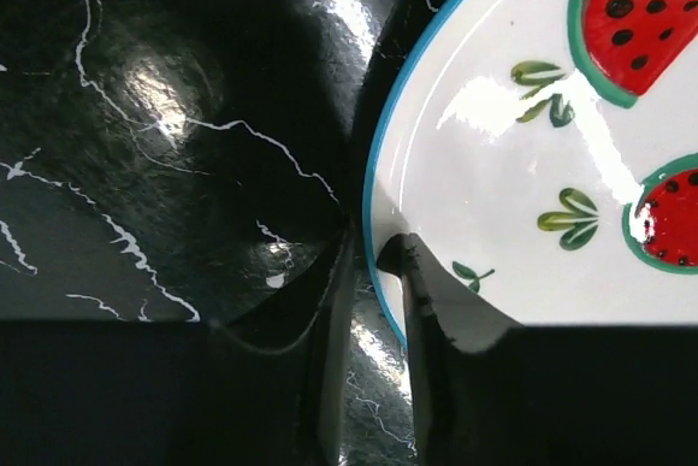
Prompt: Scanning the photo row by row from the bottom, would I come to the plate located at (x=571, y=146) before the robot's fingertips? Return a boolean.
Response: False.

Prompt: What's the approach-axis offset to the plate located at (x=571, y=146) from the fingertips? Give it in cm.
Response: The plate located at (x=571, y=146) is 1.6 centimetres ahead.

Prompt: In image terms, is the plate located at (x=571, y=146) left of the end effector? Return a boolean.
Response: false

